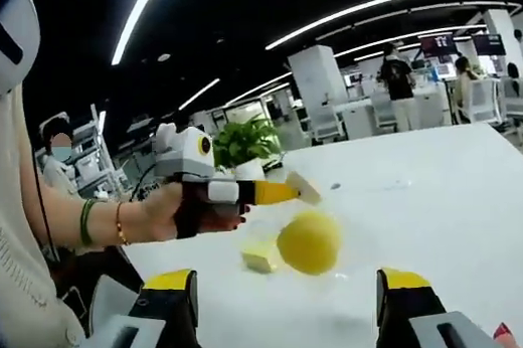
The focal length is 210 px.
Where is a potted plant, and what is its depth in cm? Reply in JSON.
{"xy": [244, 141], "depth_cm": 91.2}
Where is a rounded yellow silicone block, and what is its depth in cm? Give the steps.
Location: (309, 241)
Edge pixels: (290, 265), (334, 220)
Span in the image = sqrt((334 - 290)^2 + (265 - 220)^2) = 63 px
True span: about 7.0 cm
Depth = focal length * true span / span in the image = 210 * 7.0 / 63 = 23.3 cm
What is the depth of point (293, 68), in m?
5.55
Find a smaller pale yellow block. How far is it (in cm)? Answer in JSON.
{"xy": [259, 258], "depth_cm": 42.0}
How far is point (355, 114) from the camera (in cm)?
305.4
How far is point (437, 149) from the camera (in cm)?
65.8
